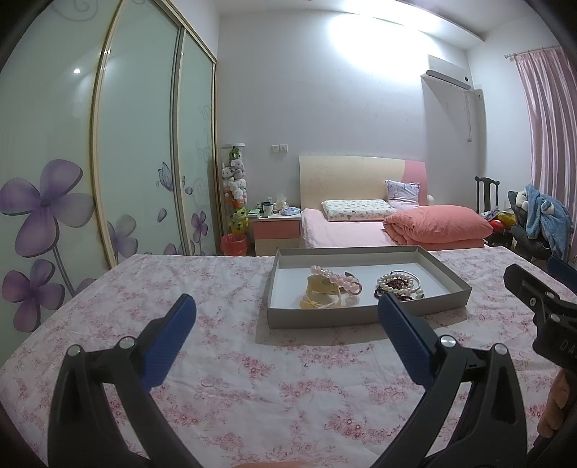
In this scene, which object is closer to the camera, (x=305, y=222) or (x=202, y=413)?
(x=202, y=413)

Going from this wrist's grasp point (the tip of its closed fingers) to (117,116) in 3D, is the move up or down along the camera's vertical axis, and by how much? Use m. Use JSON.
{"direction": "up", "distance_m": 0.614}

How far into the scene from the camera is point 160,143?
3.871 feet

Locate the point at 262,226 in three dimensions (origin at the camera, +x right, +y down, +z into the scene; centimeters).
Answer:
(-23.2, -7.6, 204.7)

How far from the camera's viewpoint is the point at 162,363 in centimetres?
6.5

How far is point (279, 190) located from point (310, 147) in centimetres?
56.5

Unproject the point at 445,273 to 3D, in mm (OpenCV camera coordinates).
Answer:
(297, 73, 335)

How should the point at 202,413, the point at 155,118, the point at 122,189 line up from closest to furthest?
the point at 202,413
the point at 122,189
the point at 155,118

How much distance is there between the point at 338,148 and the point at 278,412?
7.625 ft

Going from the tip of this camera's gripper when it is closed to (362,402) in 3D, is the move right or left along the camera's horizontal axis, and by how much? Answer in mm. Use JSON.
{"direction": "right", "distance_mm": 72}

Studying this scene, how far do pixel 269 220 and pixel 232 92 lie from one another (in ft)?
4.802

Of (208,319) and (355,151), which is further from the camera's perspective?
(355,151)

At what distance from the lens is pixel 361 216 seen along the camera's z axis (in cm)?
183.4

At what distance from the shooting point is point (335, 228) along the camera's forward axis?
1676 mm

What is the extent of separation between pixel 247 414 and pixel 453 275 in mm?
381

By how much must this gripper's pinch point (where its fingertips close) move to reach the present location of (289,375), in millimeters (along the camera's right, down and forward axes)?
(2, 114, 70)

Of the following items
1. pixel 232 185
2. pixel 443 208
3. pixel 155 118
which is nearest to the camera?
pixel 155 118

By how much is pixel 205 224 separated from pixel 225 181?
0.470m

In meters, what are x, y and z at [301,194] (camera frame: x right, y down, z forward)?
(0.141, -0.409, 2.225)

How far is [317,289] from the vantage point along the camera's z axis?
0.340m

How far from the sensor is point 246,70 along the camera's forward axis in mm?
1899

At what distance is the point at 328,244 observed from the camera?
1.393m

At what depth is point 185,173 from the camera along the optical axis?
60.20 inches

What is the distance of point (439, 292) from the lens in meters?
0.316

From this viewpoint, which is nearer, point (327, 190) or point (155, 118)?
point (155, 118)

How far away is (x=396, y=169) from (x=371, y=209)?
2.270 ft

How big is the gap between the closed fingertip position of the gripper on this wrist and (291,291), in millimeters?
245
